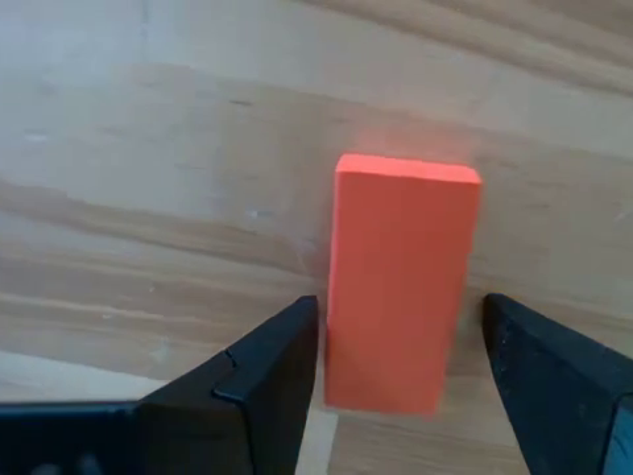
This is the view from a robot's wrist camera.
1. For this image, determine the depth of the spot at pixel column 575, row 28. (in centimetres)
8.2 cm
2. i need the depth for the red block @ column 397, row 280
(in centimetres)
9.2 cm
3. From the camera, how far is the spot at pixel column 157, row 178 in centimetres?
11.0 cm
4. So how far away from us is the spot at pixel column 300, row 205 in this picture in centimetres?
10.7 cm
